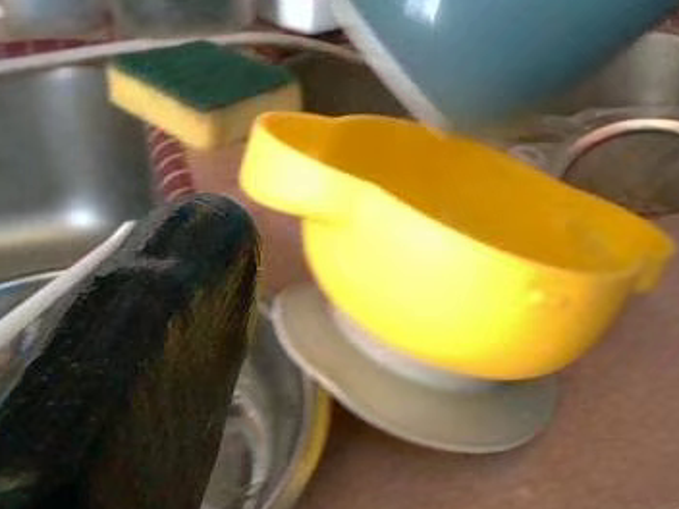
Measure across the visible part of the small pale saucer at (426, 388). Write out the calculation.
Physical size ~ 8.8 cm
Endpoints: (274, 332), (541, 431)
Size in pixels = sqrt((541 - 274)**2 + (431 - 332)**2) = 285 px
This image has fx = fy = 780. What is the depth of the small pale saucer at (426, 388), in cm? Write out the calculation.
Distance from the camera = focal length * physical size / size in pixels = 780 * 8.8 / 285 = 24.1 cm
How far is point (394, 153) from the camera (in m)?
0.27
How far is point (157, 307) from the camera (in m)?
0.07
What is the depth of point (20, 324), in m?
0.23
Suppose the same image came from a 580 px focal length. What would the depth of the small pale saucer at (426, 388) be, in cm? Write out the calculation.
Distance from the camera = focal length * physical size / size in pixels = 580 * 8.8 / 285 = 17.9 cm
